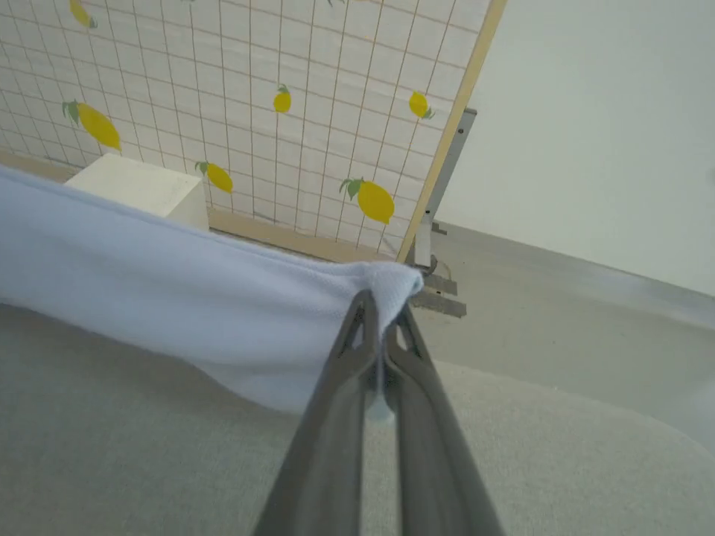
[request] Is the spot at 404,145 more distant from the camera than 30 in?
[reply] nope
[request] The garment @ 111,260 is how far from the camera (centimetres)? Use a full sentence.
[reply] Along the camera's viewing axis, the garment @ 111,260 is 16.3 cm out.
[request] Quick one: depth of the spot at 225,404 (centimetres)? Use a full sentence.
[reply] The spot at 225,404 is at a depth of 26.7 cm.
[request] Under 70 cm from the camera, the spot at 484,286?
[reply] nope
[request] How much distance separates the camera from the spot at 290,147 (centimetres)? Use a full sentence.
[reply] The distance between the lens and the spot at 290,147 is 70.3 cm.
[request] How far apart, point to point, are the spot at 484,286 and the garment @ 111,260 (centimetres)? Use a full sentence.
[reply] The spot at 484,286 and the garment @ 111,260 sit about 89.2 cm from each other.
